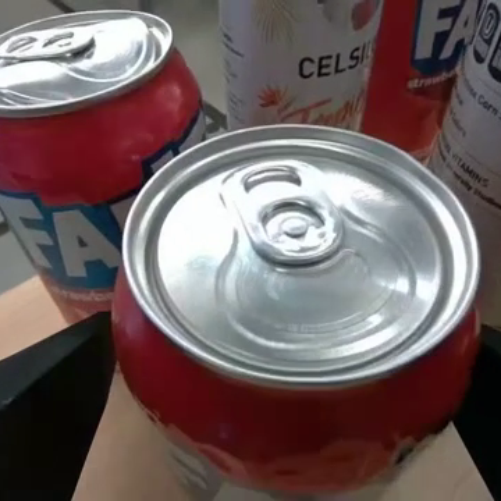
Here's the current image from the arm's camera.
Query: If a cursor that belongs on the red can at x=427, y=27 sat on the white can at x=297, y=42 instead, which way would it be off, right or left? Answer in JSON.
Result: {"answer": "left"}
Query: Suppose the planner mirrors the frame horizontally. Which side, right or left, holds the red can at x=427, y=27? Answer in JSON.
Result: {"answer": "left"}
